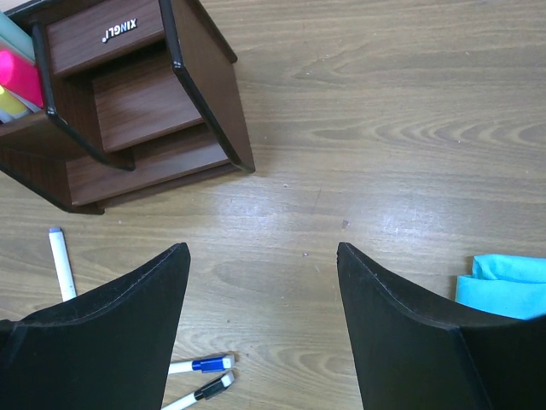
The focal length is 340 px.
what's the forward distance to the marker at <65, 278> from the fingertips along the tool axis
9 centimetres
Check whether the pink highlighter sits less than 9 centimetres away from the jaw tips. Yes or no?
no
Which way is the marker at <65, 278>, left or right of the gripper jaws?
left
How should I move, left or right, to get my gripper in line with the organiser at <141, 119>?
left
